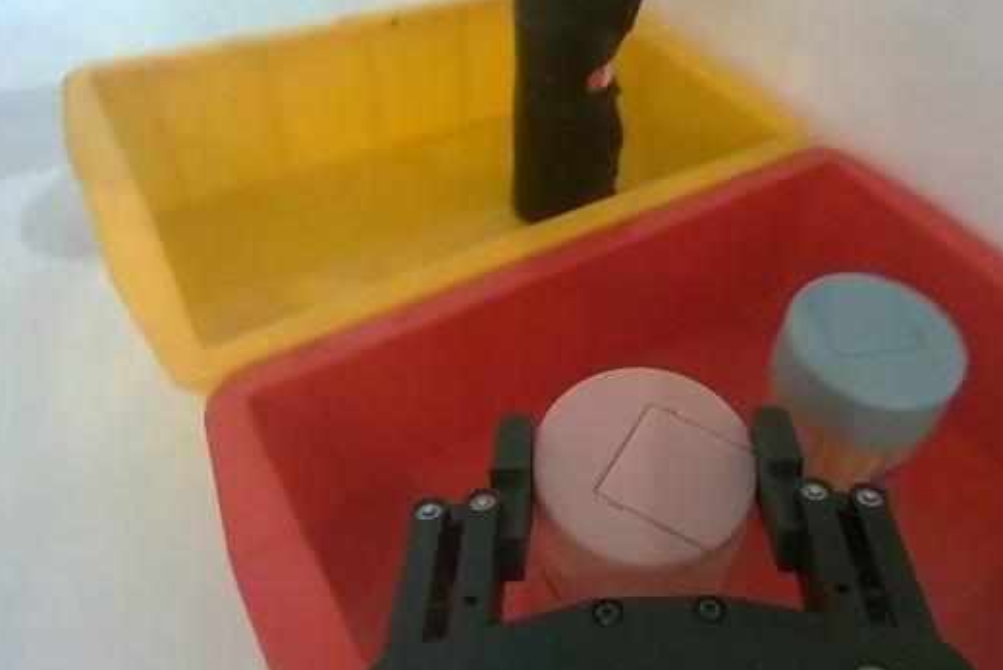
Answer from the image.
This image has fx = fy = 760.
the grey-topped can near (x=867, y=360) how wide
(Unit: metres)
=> 0.05m.
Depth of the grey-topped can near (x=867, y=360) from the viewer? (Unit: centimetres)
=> 20cm.
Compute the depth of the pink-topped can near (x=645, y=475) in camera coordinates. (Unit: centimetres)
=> 16cm.
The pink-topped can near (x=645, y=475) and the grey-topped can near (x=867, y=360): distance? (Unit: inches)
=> 3in.
